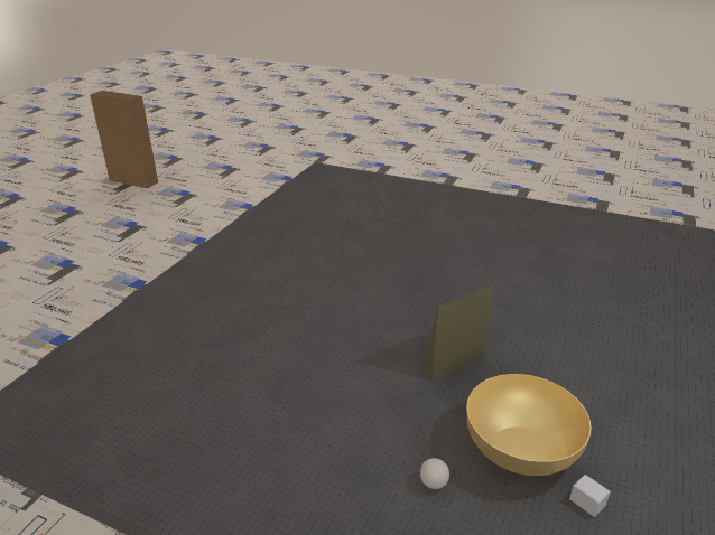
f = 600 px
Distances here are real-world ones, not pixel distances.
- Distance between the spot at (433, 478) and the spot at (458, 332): 9.2 in
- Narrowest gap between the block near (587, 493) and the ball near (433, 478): 5.7 in
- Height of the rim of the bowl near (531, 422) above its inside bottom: 2.3 in
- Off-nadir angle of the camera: 59 degrees
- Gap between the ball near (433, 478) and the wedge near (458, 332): 6.6 in
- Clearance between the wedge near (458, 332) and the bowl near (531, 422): 3.5 in
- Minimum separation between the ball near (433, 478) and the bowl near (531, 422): 1.8 in
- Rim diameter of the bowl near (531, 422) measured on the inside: 5.8 in
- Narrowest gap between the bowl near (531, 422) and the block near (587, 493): 0.7 in
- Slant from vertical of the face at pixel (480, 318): 0 degrees
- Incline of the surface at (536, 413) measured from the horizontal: 40 degrees
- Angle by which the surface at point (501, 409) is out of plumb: 49 degrees
